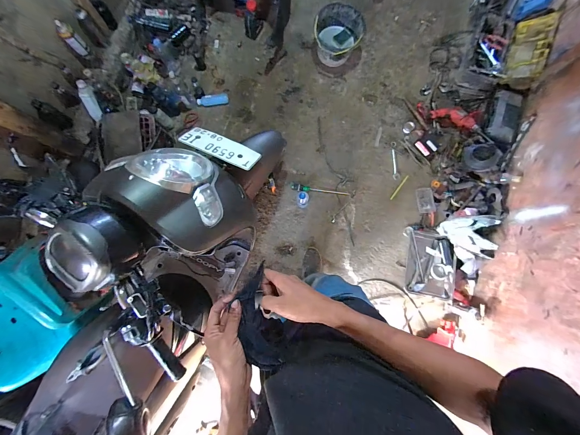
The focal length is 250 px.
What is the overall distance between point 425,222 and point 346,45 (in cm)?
115.7

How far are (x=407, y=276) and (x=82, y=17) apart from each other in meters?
2.133

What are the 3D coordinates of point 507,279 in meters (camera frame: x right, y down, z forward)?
(1.048, 0.297, 1.224)

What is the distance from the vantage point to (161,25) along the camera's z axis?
4.958 ft

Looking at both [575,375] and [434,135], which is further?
[434,135]

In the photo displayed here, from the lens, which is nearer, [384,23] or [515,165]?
[515,165]

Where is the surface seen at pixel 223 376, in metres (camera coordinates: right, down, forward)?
(-0.103, 0.246, 0.395)

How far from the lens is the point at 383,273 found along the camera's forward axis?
1.469 m

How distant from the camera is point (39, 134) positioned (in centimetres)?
118.7

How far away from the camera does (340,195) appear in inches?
60.00

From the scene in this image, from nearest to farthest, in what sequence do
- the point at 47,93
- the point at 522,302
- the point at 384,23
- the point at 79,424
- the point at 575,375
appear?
the point at 79,424 → the point at 575,375 → the point at 522,302 → the point at 47,93 → the point at 384,23

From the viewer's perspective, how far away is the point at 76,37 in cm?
123.5

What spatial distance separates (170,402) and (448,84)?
7.080 feet

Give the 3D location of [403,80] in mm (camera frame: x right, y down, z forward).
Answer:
(715, -861, 1599)

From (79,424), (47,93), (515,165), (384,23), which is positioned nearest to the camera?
(79,424)

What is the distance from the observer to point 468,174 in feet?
5.025

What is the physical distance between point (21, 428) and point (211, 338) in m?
0.810

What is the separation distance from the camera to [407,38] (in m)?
1.609

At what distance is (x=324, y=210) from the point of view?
152.4 cm

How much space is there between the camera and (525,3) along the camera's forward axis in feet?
4.681

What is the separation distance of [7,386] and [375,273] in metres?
1.777

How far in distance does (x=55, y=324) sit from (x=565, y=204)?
7.161ft

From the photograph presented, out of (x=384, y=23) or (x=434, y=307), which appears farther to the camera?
(x=384, y=23)
